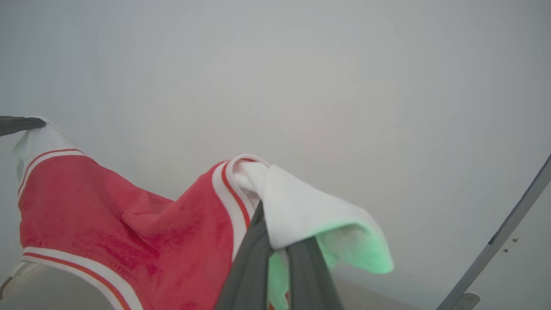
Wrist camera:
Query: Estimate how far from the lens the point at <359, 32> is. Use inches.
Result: 14.2 in
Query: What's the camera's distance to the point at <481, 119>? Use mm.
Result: 378 mm
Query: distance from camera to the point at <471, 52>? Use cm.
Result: 32.2 cm
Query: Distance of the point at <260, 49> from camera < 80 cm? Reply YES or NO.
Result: YES
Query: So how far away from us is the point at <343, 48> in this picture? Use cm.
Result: 38.5 cm
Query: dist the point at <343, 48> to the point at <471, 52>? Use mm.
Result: 195 mm
